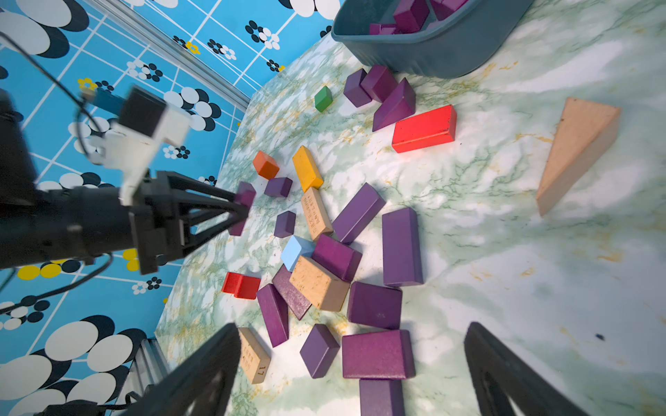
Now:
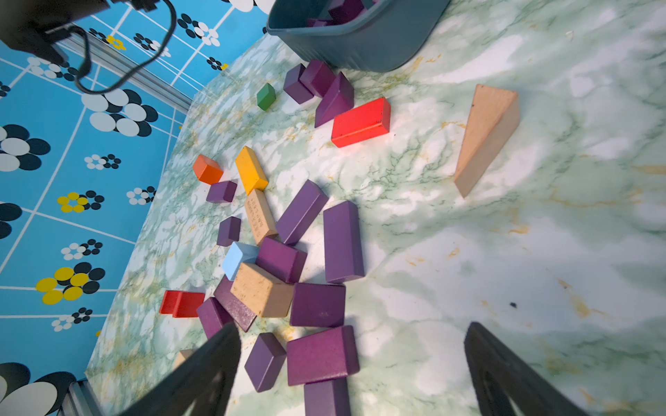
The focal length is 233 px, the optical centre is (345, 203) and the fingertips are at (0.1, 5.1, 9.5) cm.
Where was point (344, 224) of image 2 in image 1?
[403, 230]
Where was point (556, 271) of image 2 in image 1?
[655, 307]
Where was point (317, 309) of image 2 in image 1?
[374, 309]
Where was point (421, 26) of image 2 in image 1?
[498, 32]
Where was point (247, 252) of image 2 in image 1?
[304, 246]
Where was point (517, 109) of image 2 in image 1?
[616, 125]
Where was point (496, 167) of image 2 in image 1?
[583, 186]
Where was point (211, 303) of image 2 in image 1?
[269, 289]
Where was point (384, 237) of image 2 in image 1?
[446, 247]
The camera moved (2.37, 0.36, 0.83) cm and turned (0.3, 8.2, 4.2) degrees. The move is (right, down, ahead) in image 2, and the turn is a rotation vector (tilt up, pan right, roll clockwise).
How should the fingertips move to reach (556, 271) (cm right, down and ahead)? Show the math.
In image 1: (655, 307)
Lens distortion: small
With the camera's turn undone = (655, 307) rotated by (-0.3, -8.2, -4.2) degrees = (583, 274)
Disparity in x = 583 - 556 = 27 px
Pixels from centre = 583 - 345 = 238 px
Depth = (focal length × move right - pixels from centre × move ahead) / disparity = (233 × 2.37 - 238 × 0.83) / 27 = (552.21 - 197.54) / 27 = 354.67 / 27 = 13.1 cm
Right of the camera ≈ 11.8 cm
Down from the camera ≈ 3.6 cm
Offset = (right, down, depth) - fingertips = (11.8, 3.6, 13.1) - (0.1, 5.1, 9.5) = (11.7, -1.5, 3.6) cm
Between the fingers? no
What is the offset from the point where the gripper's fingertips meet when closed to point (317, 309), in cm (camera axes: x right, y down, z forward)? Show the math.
In image 1: (374, 309)
Lens distortion: small
With the camera's turn undone = (374, 309) rotated by (-0.3, -8.2, -4.2) degrees = (348, 308)
Disparity in x = 348 - 317 = 31 px
Pixels from centre = 348 - 345 = 3 px
Depth = (focal length × move right - pixels from centre × move ahead) / disparity = (233 × 2.37 - 3 × 0.83) / 31 = (552.21 - 2.49) / 31 = 549.72 / 31 = 17.7 cm
Right of the camera ≈ -2.1 cm
Down from the camera ≈ 7.5 cm
Offset = (right, down, depth) - fingertips = (-2.1, 7.5, 17.7) - (0.1, 5.1, 9.5) = (-2.2, 2.4, 8.2) cm
Between the fingers? no
